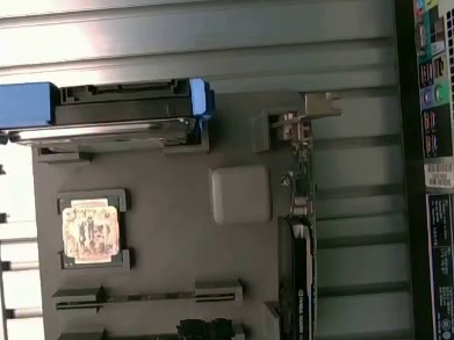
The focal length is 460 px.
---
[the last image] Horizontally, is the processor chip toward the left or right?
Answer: left
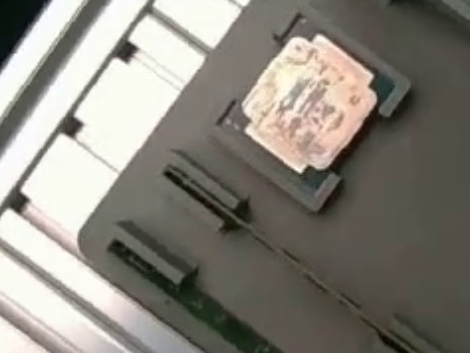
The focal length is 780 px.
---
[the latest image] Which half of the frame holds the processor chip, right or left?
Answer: right
